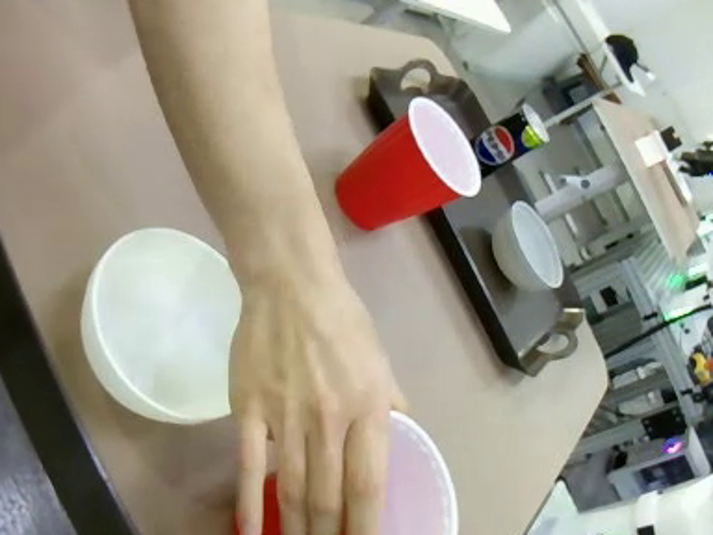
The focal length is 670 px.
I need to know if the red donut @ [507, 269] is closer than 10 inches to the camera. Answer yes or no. I don't see the red donut anywhere in the frame.
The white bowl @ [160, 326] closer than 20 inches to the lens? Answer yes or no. yes
